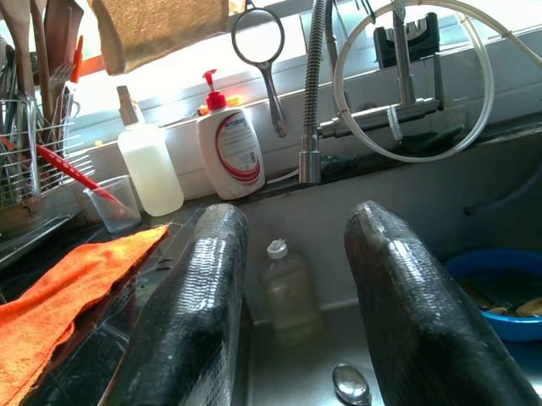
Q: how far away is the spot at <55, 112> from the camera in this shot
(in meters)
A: 0.483 meters, roughly.
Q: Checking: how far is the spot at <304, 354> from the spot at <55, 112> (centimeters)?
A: They're about 51.1 centimeters apart.
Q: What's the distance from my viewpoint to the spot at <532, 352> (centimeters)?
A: The spot at <532, 352> sits about 40.6 centimeters away.
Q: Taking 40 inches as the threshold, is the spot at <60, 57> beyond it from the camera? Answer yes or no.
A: No.
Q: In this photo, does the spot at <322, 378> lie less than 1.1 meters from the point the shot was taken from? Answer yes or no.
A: Yes.
